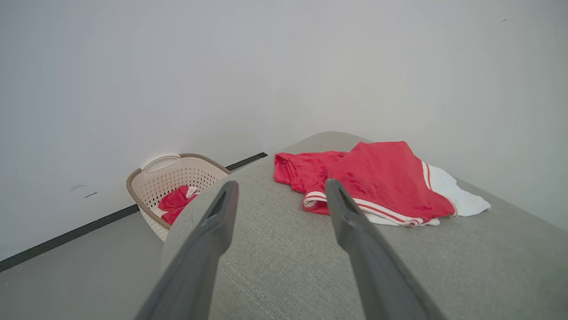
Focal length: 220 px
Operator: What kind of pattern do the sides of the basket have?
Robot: The basket's sides are covered with rows of small holes.
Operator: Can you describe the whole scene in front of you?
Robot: A red and white garment lies spread on a grey, rounded surface in front of my two gripper fingers. Beyond the surface, a light-coloured basket with something red and white inside stands on the floor. Behind everything are plain, pale walls.
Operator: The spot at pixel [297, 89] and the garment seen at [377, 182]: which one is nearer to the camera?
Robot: Between the garment seen at [377, 182] and the spot at pixel [297, 89], the nearer to the camera turns out to be the garment seen at [377, 182].
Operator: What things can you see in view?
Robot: Red and white clothing, a basket, a grey surface, pale walls and gripper fingers.
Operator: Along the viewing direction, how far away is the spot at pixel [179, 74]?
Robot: The range from the camera to the spot at pixel [179, 74] is 64.6 cm.
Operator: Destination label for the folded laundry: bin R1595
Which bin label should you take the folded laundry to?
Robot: The folded laundry should go to bin R1595.
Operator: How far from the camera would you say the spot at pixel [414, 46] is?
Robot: Measured from the camera, the spot at pixel [414, 46] is 57.2 cm away.
